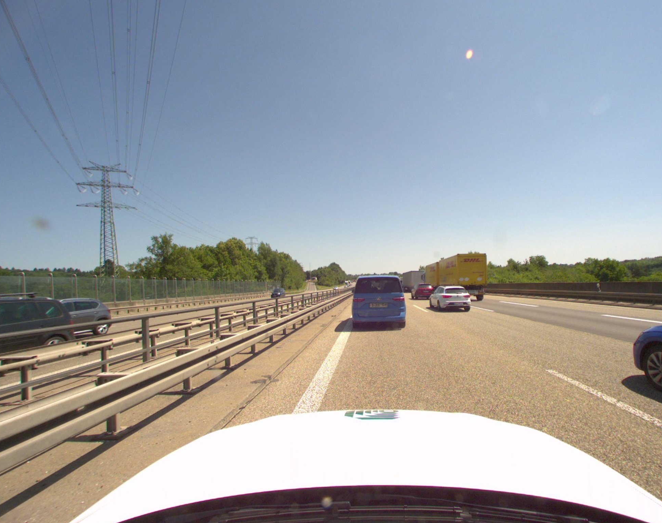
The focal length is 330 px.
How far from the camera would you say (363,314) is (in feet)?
35.6

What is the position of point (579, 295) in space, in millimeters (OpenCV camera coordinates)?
(18710, 2445, 22792)

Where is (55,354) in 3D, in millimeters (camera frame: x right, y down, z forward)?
(-4364, 1493, 5752)

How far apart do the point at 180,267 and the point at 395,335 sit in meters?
78.3

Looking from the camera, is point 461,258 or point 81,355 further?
point 461,258

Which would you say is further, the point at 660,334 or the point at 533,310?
the point at 533,310

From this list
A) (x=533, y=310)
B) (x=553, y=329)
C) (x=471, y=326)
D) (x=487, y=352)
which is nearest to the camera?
(x=487, y=352)

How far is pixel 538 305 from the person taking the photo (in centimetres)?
1955

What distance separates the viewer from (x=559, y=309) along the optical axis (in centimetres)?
1672

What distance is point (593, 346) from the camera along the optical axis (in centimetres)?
698

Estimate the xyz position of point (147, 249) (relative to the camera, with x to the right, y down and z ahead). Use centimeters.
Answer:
(-4225, -248, 8308)

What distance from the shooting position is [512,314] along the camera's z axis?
14813mm

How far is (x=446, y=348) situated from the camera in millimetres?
7405

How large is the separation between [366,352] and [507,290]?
33655mm

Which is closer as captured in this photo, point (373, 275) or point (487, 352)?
point (487, 352)

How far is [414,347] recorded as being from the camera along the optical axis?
25.1 ft

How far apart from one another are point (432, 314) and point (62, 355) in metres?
13.9

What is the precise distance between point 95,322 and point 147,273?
8626cm

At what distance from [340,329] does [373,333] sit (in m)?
1.51

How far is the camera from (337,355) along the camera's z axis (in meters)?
7.08

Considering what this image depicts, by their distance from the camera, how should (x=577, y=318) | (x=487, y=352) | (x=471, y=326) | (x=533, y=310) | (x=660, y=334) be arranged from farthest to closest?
(x=533, y=310), (x=577, y=318), (x=471, y=326), (x=487, y=352), (x=660, y=334)

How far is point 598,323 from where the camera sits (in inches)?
426

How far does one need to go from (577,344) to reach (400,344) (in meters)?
4.29
